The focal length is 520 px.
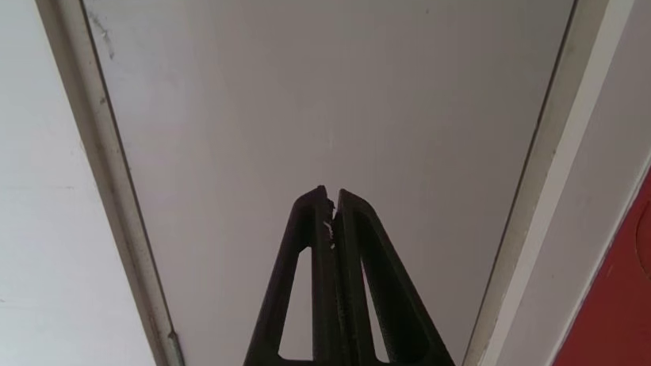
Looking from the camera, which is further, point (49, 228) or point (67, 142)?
point (49, 228)

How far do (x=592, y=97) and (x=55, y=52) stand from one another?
57.3 centimetres

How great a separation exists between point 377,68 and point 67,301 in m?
0.568

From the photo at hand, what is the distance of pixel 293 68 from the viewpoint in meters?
0.580

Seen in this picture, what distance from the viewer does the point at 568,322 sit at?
30.85 inches

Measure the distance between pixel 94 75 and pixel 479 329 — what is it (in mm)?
683

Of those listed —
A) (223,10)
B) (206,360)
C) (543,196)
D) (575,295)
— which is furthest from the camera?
(206,360)

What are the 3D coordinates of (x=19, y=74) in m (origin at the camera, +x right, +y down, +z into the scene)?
(-0.329, -0.118, 0.544)

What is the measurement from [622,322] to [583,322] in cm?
9.1

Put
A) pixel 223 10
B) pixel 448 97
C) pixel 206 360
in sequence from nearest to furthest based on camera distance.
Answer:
1. pixel 223 10
2. pixel 448 97
3. pixel 206 360

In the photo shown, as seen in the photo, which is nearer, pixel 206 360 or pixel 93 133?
pixel 93 133

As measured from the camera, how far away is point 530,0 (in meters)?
0.550

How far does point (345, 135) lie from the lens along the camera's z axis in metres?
0.631

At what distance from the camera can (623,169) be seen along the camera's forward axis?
2.066ft

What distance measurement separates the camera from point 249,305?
79.8cm

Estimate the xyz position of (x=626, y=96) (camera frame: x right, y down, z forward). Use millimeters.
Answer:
(319, -90, 576)

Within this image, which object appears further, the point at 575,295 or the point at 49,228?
the point at 575,295

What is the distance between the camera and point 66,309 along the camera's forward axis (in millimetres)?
758

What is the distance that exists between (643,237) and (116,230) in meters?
0.660

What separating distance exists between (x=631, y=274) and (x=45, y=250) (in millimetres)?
765

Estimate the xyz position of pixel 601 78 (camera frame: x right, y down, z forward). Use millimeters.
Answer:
(288, -108, 568)

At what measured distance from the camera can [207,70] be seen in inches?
22.76

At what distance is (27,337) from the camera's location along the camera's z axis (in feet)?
2.607
